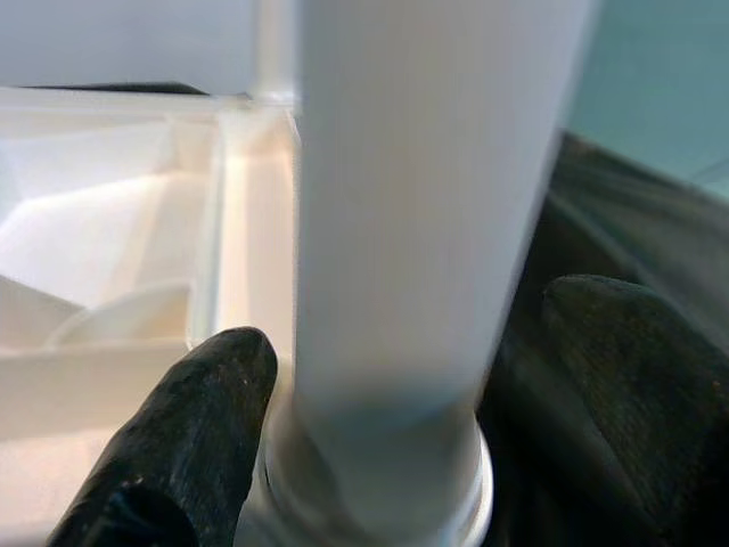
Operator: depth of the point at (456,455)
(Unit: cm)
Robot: Depth: 8.9 cm.
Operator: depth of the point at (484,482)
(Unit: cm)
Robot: Depth: 10.2 cm.
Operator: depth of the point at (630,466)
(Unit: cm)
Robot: Depth: 7.2 cm.
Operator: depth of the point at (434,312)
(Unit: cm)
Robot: Depth: 7.5 cm.
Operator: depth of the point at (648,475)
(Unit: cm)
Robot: Depth: 6.7 cm.
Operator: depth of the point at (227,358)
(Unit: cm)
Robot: Depth: 8.1 cm.
